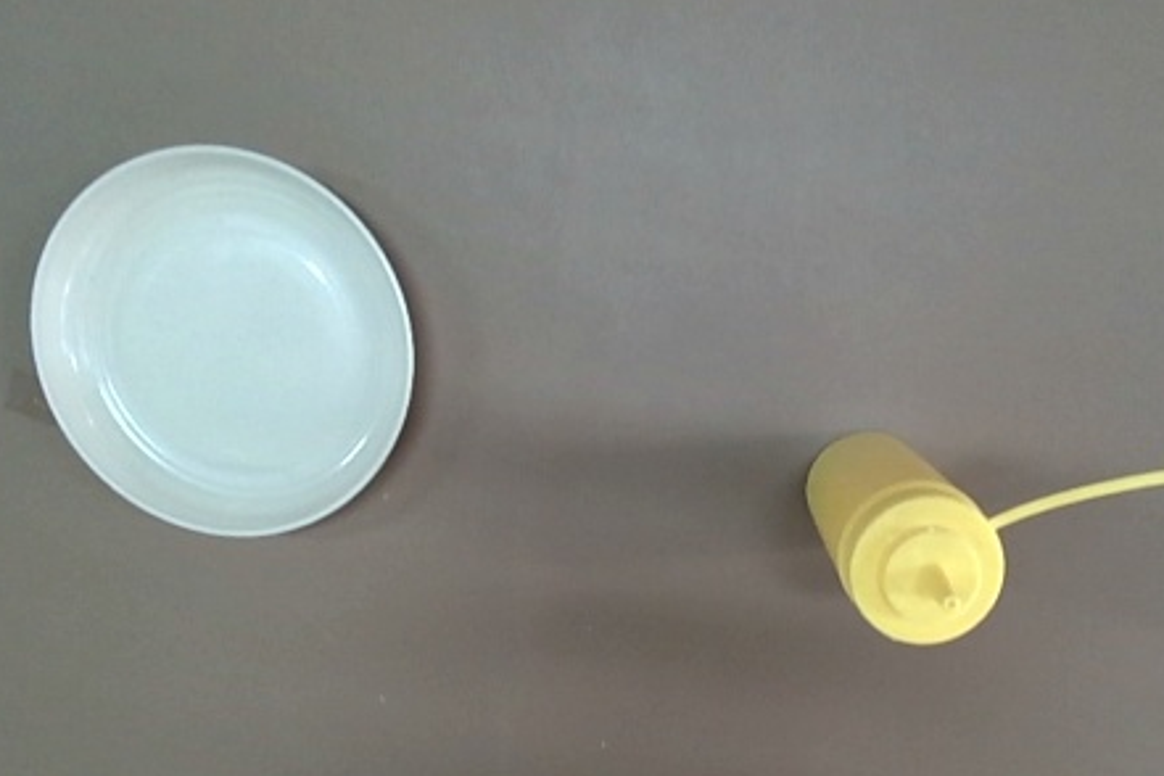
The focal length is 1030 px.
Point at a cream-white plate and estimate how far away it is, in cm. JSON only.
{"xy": [220, 325], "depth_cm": 54.1}
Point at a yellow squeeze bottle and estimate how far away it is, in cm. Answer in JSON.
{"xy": [911, 545], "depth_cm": 39.6}
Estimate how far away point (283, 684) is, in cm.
59.7
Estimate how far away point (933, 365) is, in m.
0.55
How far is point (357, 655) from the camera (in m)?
0.59
